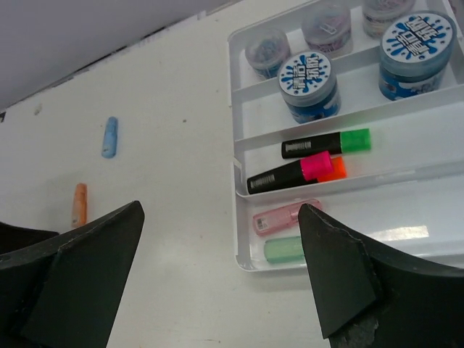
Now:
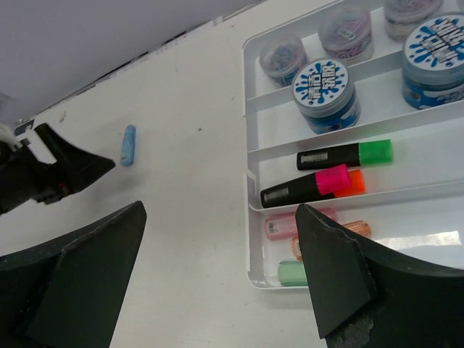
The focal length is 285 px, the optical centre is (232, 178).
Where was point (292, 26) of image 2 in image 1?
[276, 21]
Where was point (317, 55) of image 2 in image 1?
[300, 48]
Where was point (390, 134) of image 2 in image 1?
[368, 123]
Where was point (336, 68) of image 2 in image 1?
[320, 60]
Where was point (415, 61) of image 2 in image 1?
[391, 54]
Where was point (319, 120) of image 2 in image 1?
[303, 110]
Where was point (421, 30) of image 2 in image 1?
[397, 26]
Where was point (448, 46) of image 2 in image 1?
[420, 40]
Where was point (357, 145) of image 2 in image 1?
[338, 134]
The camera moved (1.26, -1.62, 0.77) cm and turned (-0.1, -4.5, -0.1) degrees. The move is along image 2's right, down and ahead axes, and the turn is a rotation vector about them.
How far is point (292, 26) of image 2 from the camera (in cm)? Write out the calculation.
Same point in image 1: (276, 21)
Lens distortion: small
Corrected for the turn = (276, 21) rotated by (0.1, 4.5, 0.1) degrees = (300, 18)
Shift in x = 300 - 292 = 8 px, too small to triangulate
Estimated depth: about 40.3 cm
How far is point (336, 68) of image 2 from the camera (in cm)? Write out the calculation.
Same point in image 1: (320, 60)
Lens distortion: small
Corrected for the turn = (320, 60) rotated by (0.1, 4.5, 0.1) degrees = (345, 56)
Shift in y = 56 - 68 = -12 px
Pixels from centre = 56 - 178 = -122 px
Depth = (focal length * move down - pixels from centre * move ahead) / shift = (285 * (-1.62) - (-122) * 0.77) / (-12) = (-461.7 - (-93.94)) / (-12) = -367.76 / (-12) = 30.6 cm
